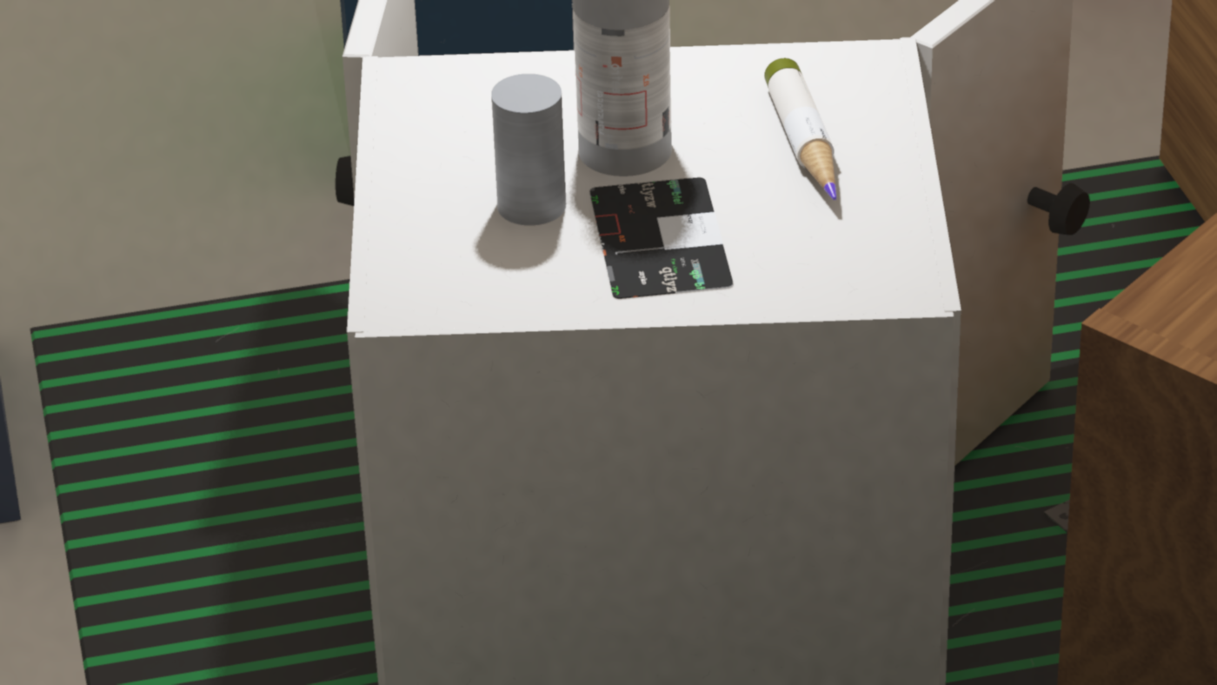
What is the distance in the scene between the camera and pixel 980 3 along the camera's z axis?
5.789 ft

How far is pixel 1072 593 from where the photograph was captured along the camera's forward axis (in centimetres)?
168.3

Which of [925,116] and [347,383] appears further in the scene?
[347,383]

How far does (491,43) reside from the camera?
140.07 inches

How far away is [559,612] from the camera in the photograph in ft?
5.452

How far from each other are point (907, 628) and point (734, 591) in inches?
3.33

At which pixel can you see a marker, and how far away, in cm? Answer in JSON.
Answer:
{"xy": [801, 121], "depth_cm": 165.6}

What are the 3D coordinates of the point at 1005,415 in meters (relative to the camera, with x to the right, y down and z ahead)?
(0.216, 0.040, 1.957)

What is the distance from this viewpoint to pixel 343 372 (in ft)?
6.606

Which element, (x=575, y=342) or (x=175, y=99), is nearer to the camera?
(x=575, y=342)

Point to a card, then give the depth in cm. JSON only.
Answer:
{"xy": [660, 238], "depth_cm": 161.3}

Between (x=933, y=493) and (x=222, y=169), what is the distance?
7.030ft

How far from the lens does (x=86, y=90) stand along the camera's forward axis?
3805 millimetres

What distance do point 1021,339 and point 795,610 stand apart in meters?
0.330

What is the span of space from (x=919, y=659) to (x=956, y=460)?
262 mm

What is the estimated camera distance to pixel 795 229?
1.617 metres

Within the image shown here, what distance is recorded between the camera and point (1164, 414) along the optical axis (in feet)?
5.197

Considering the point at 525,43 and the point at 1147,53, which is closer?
the point at 525,43

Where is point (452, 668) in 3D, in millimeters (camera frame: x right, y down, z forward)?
(-73, 153, 1682)
